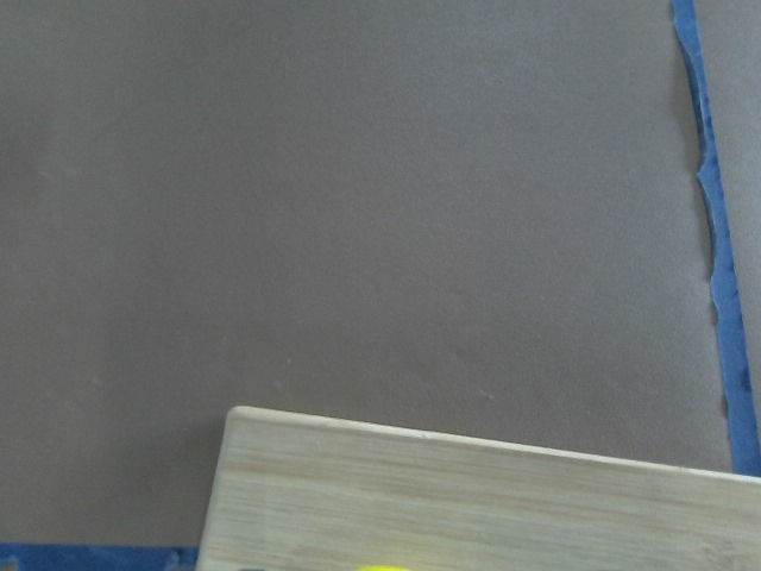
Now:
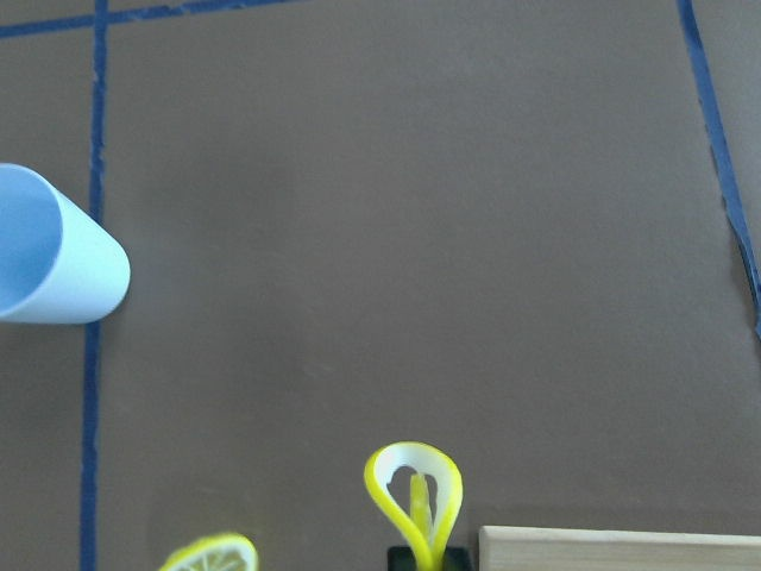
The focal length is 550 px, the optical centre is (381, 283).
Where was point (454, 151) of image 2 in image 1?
out of view
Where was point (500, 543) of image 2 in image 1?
[249, 423]
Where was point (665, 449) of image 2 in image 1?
[541, 326]
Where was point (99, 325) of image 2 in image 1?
out of view
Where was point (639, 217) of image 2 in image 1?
[551, 15]
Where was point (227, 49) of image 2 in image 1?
out of view
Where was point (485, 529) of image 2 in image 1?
[237, 409]
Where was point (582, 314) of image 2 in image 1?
[449, 131]
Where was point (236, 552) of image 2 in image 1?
out of view
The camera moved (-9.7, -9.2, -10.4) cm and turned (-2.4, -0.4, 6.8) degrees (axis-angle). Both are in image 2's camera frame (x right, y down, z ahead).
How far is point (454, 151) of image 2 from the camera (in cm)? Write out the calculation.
Match in image 1: out of view, so can't triangulate
Estimated depth ≈ 34.8 cm
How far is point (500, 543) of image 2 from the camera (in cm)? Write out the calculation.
Match in image 1: (249, 423)
Lens distortion: small
With the camera's turn undone = (249, 423) rotated by (2.4, 0.4, -6.8) degrees = (270, 413)
Shift in x = 270 - 500 = -230 px
Pixels from centre = 270 - 381 = -111 px
Depth = (focal length * move right - pixels from centre * move ahead) / shift = (550 * (-9.7) - (-111) * (-10.4)) / (-230) = (-5335 - 1154.4) / (-230) = -6489.4 / (-230) = 28.2 cm
